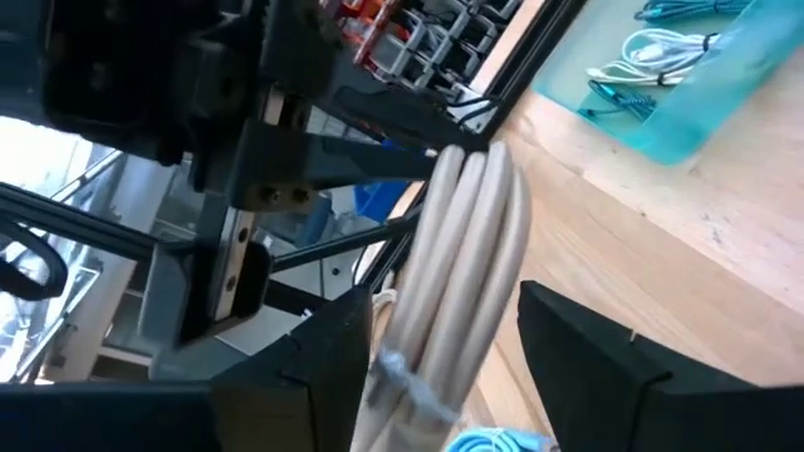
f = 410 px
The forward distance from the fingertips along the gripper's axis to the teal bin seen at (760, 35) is 21 centimeters.
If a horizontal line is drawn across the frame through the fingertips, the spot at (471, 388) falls below it.
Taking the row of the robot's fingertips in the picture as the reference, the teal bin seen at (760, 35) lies above it.
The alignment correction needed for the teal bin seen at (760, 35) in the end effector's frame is 24 centimeters to the right and 8 centimeters up.
